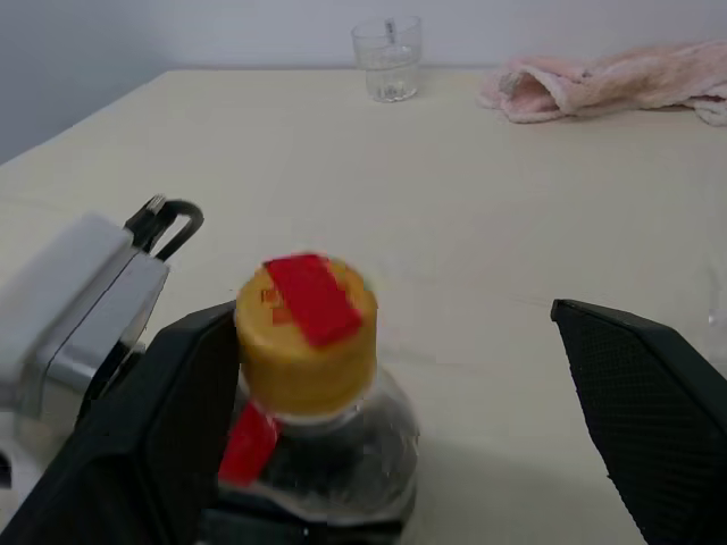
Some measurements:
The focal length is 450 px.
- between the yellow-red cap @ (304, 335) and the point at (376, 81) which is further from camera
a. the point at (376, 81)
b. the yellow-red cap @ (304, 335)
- a. the point at (376, 81)
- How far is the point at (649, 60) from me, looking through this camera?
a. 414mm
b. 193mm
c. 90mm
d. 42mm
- a. 414mm
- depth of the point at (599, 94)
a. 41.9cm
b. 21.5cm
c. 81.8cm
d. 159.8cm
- a. 41.9cm
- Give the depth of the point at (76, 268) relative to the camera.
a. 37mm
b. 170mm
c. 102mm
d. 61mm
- c. 102mm
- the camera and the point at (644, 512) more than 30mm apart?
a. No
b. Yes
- b. Yes
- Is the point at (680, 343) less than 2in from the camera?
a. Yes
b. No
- b. No
